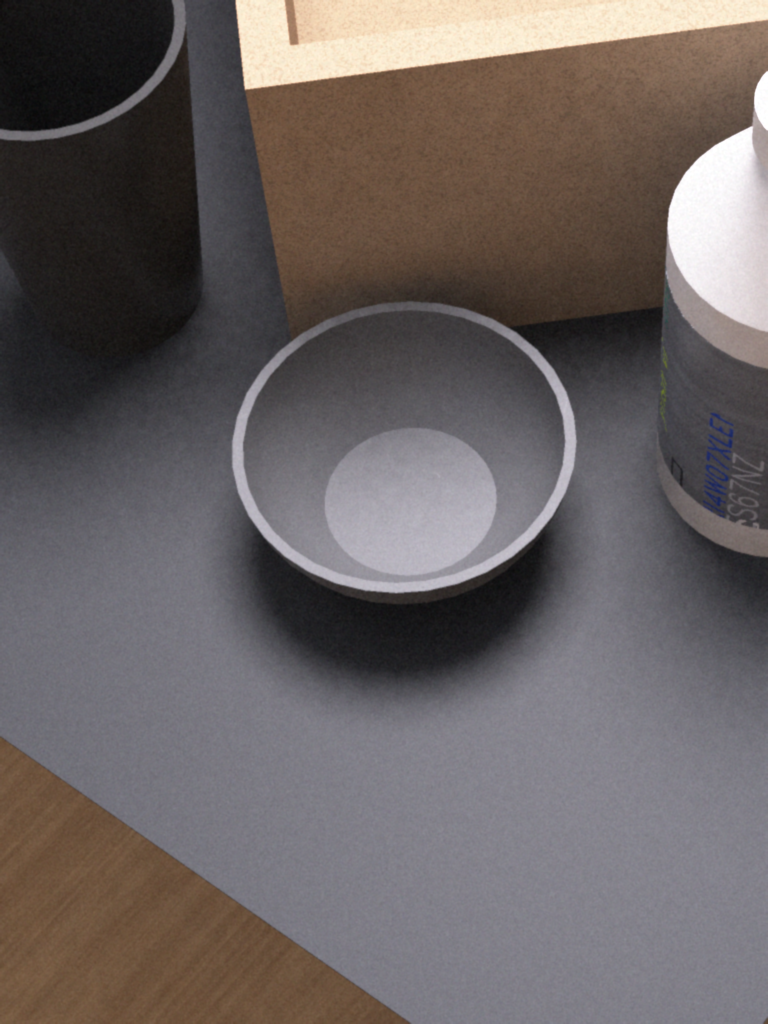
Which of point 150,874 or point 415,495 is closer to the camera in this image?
point 415,495

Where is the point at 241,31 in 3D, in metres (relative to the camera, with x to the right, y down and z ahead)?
(-0.037, -0.126, 0.609)

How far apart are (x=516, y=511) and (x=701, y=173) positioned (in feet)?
0.402

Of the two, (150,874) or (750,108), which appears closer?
(750,108)

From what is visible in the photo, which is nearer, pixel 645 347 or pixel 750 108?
pixel 750 108

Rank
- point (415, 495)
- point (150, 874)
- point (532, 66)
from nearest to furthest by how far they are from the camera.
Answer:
point (532, 66), point (415, 495), point (150, 874)

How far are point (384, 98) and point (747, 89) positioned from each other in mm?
98

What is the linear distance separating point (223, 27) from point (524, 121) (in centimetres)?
18.4

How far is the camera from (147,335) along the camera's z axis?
700 mm

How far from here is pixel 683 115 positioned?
2.057 ft

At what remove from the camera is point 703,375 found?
0.596m

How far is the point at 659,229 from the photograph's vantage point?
2.194ft

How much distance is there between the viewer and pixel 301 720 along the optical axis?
639mm

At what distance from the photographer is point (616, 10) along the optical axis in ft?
1.981

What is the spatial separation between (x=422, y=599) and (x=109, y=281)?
133mm

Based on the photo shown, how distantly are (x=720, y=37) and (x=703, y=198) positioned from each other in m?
0.056

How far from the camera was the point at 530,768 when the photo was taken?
24.66 inches

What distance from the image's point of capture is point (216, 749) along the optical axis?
0.636m

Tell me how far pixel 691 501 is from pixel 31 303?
20.7cm

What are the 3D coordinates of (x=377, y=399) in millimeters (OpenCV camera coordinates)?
(-2, -33, 679)

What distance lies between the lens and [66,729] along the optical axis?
643 mm

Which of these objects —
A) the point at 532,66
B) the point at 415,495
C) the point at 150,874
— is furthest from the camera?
the point at 150,874

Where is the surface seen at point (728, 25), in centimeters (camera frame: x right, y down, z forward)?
(8.9, -12.5, 59.9)
